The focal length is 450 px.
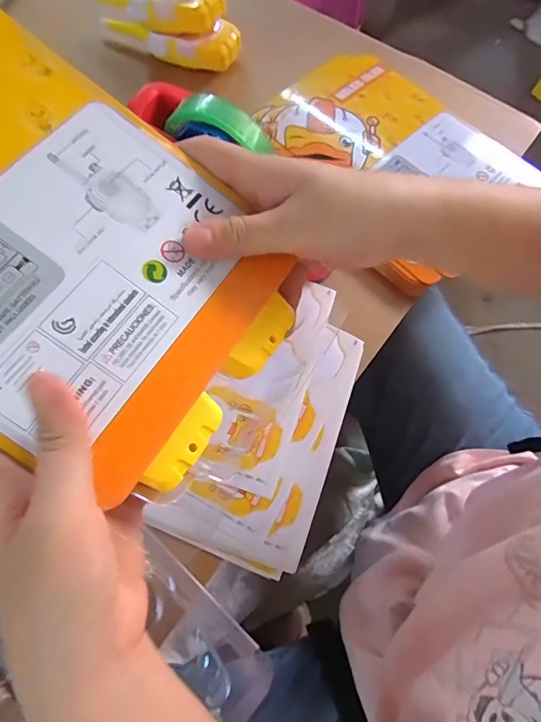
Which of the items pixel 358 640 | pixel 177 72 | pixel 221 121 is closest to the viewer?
pixel 221 121

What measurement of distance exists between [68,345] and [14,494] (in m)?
0.064

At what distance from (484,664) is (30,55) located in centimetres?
35.3

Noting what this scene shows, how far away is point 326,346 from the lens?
0.398 m

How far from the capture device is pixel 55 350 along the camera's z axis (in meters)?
0.193

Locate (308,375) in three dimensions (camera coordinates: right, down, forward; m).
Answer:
(0.033, 0.012, 0.387)

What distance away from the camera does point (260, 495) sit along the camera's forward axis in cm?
35.5

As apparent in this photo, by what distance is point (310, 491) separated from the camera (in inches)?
14.15

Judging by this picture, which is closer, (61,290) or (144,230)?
(61,290)

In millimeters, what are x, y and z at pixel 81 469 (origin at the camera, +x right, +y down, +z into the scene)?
(-71, 41, 165)

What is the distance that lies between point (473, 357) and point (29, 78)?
1.411 ft

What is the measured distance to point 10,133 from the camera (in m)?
0.211

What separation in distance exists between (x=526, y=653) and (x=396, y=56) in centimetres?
59.0

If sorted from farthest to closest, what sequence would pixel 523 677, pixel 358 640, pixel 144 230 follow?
pixel 358 640, pixel 144 230, pixel 523 677

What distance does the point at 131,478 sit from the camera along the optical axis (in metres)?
0.190

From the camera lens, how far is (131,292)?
210 millimetres

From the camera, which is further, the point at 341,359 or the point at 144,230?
the point at 341,359

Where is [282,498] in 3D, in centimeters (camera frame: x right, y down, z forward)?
(1.0, 11.0, 35.8)

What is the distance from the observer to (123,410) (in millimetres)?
194

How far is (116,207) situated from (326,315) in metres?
0.230

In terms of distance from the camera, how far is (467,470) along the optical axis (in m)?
0.426

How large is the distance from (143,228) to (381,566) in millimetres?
323

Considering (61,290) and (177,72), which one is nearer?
(61,290)
